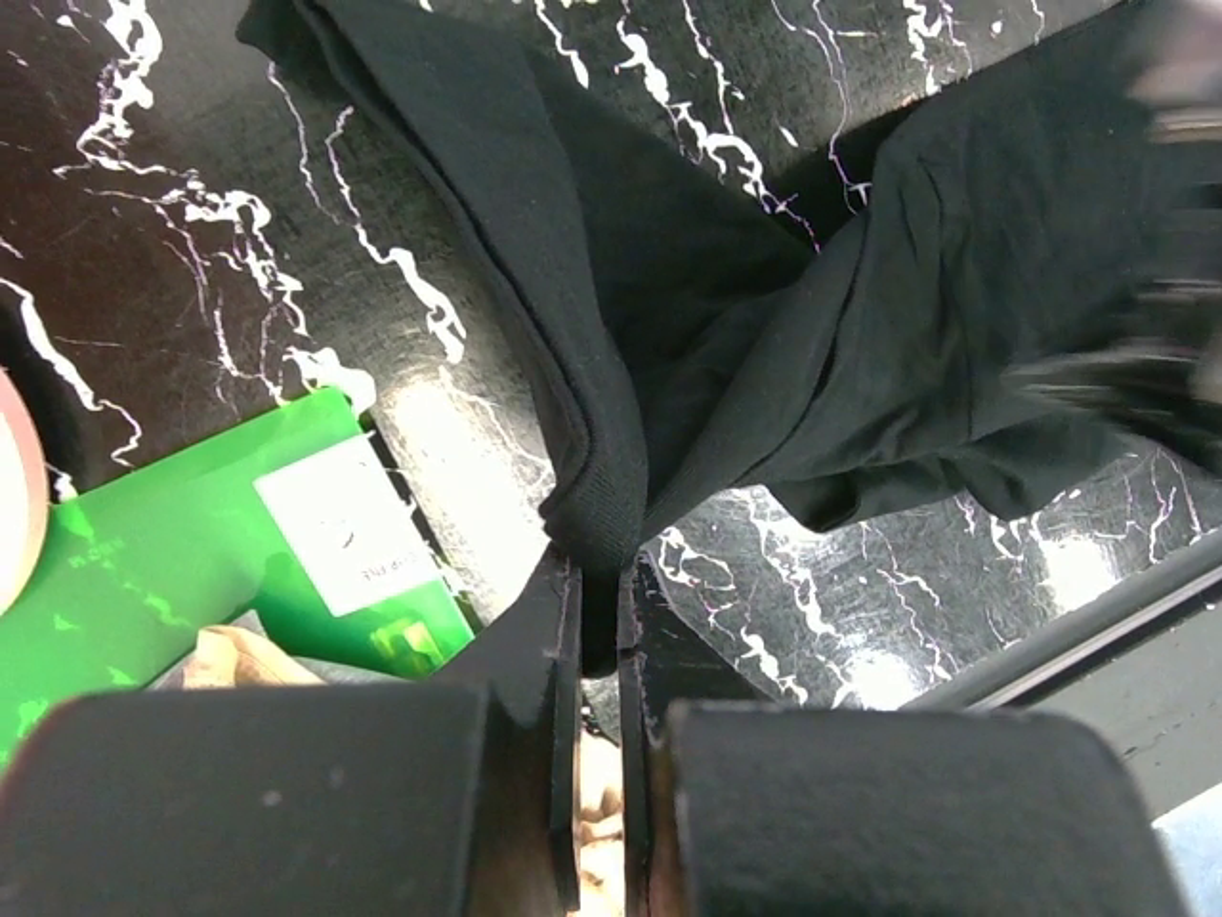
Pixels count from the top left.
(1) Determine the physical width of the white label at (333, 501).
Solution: About 5 cm
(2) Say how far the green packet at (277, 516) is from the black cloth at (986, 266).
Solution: About 33 cm
